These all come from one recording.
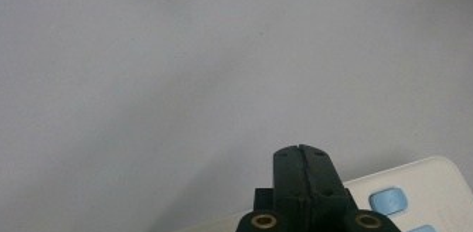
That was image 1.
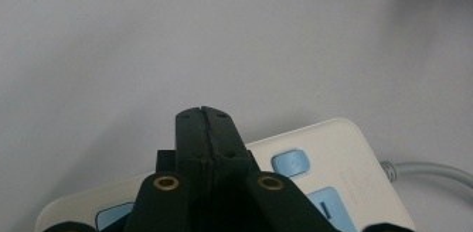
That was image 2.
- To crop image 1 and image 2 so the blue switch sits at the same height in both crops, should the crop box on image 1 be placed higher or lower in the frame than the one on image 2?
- Lower.
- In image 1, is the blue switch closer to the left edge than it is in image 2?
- No.
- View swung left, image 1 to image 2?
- No.
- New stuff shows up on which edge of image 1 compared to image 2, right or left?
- Left.
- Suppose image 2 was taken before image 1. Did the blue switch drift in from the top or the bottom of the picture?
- The top.
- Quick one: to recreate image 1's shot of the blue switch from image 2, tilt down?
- No.
